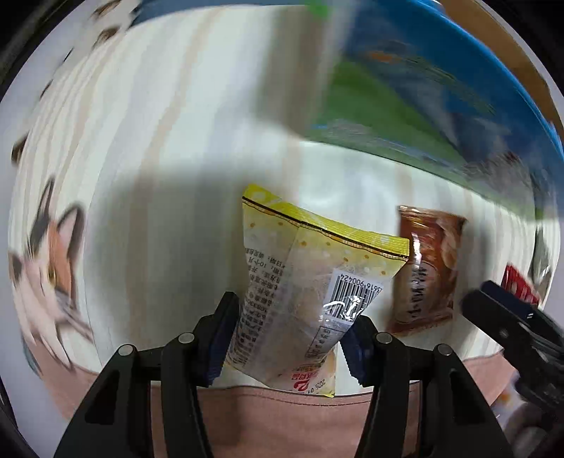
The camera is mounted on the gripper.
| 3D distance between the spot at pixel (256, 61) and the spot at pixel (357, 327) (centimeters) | 20.7 |
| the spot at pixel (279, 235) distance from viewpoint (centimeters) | 8.0 |
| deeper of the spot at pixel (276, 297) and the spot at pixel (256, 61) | spot at pixel (256, 61) |
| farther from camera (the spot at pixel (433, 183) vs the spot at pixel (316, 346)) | spot at pixel (433, 183) |
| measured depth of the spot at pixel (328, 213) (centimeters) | 14.9 |
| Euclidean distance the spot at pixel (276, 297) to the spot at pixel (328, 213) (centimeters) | 8.5 |
